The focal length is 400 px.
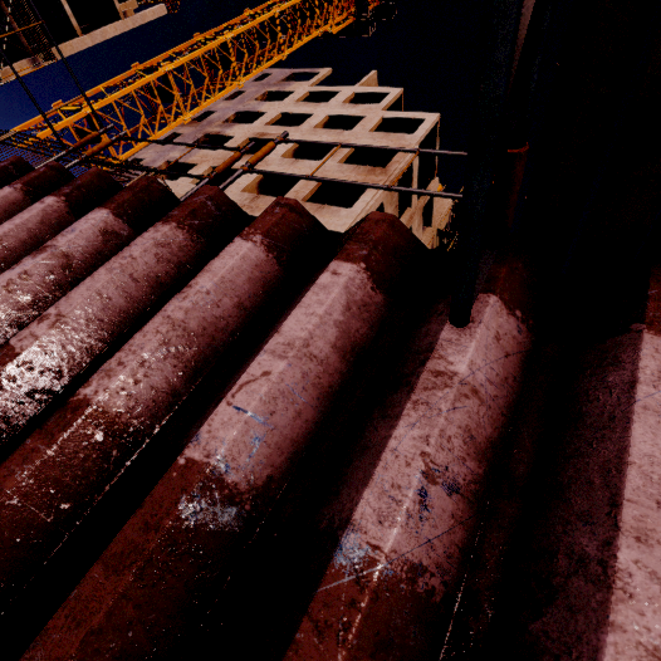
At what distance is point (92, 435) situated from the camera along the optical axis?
1.23 metres

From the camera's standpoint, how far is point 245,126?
28.6 m

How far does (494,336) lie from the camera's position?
1266 millimetres

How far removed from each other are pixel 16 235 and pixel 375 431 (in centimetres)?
232

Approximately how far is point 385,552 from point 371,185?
2258mm

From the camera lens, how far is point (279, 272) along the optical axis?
1.76 m

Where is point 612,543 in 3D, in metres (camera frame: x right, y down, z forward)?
(0.57, 0.43, 0.83)

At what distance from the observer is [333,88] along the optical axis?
102 ft

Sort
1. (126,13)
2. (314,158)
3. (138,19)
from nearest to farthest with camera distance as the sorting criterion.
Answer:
(314,158) < (138,19) < (126,13)

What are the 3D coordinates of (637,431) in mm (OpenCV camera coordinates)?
(724, 240, 973)

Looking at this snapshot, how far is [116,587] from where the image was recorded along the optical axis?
89cm

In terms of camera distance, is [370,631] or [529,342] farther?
[529,342]

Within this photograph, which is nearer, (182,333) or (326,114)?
(182,333)

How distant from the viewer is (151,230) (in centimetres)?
194

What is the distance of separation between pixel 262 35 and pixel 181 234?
32.2 m

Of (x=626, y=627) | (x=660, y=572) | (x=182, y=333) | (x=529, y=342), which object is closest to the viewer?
(x=626, y=627)

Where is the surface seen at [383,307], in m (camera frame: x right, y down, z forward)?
(0.20, -0.09, 1.54)

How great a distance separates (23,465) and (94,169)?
83.9 inches

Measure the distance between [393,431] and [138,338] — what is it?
97cm

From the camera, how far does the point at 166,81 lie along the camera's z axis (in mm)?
21003

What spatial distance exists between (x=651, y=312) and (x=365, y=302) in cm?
86

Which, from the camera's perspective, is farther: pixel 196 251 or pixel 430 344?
pixel 196 251

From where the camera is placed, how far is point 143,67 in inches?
838
